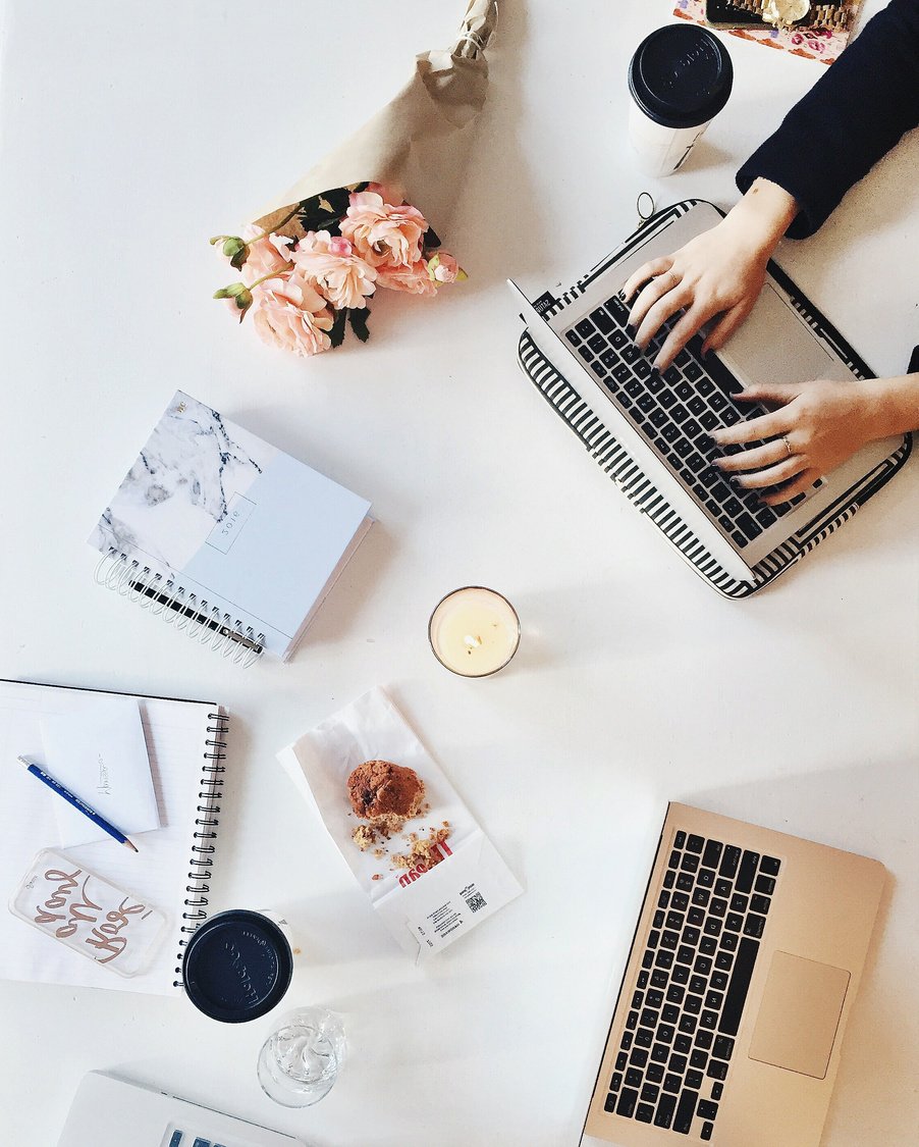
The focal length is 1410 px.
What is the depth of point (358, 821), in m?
1.31
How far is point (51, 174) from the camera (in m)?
1.34
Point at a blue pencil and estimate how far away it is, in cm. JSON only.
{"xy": [76, 803], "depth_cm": 130.5}
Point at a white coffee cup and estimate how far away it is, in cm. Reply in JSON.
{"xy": [676, 94], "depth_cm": 120.9}
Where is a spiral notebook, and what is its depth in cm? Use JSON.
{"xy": [227, 534], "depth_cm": 130.3}
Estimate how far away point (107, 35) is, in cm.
133.4
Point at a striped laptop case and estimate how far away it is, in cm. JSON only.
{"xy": [637, 475], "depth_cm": 129.0}
